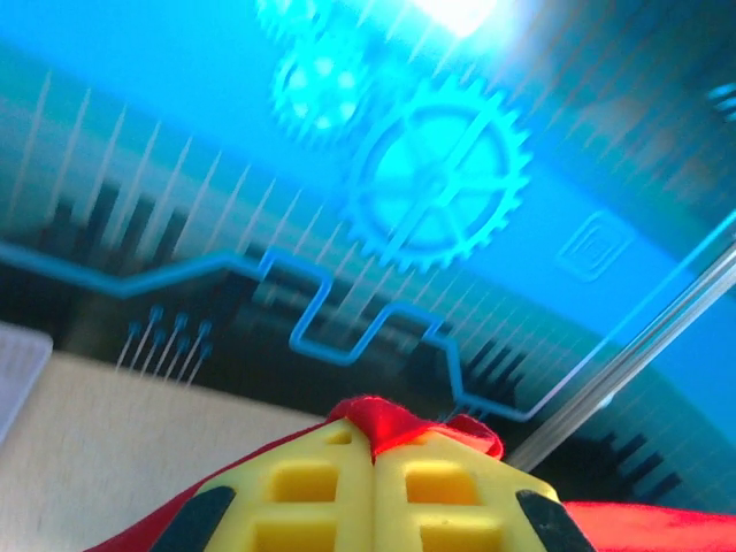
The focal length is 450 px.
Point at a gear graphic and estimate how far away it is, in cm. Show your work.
Position in the image: (435, 178)
Edge pixels: (364, 243), (514, 111)
Size in pixels = sqrt((514 - 364)^2 + (243 - 111)^2) = 200 px
True size ≈ 27.9 cm
Distance = focal length * true size / size in pixels = 450 * 27.9 / 200 = 62.8 cm
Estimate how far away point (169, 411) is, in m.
0.686
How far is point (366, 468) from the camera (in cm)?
6.8
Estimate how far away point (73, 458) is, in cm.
55.4
